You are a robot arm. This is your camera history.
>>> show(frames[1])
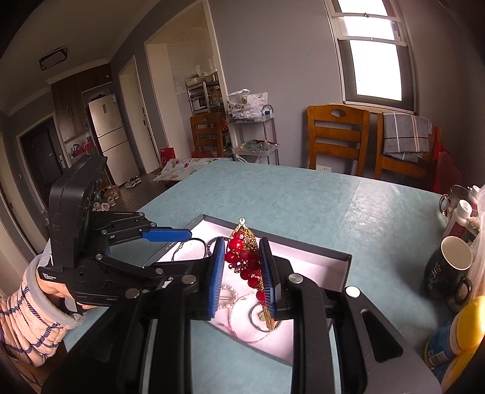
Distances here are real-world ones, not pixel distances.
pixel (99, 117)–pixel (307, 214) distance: 359.7 cm.
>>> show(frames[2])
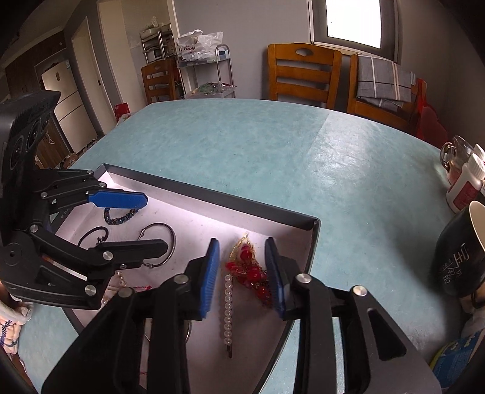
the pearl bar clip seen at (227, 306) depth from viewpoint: 12.6 cm.
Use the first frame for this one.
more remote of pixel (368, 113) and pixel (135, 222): Pixel (368, 113).
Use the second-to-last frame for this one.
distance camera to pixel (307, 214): 38.5 cm.
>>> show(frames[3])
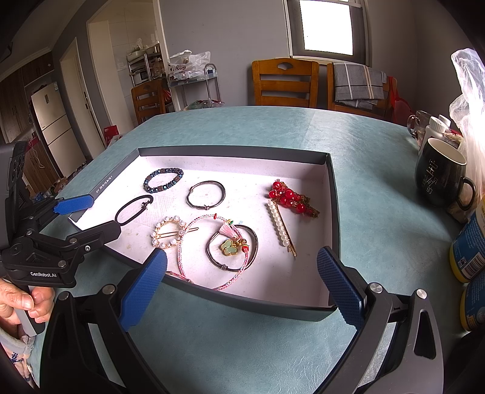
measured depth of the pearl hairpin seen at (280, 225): 17.4 cm.
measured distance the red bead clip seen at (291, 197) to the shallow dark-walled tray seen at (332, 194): 4.7 cm.
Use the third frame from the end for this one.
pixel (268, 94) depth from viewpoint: 120.7 cm.
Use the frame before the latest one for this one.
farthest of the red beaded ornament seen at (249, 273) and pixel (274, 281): The red beaded ornament seen at (249, 273).
